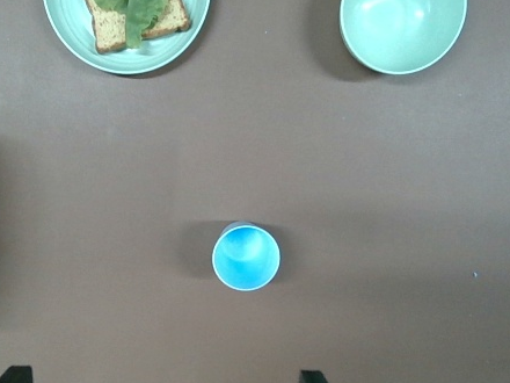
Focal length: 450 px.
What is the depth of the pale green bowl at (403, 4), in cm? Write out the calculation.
True span ~ 13.2 cm
Edge pixels: (341, 8), (466, 8)
Span in pixels = 466 - 341 = 125 px
Distance from the camera = focal length * true span / span in pixels = 450 * 13.2 / 125 = 47.5 cm
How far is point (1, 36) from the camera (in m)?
0.558
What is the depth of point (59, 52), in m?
0.559
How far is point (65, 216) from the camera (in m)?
0.599
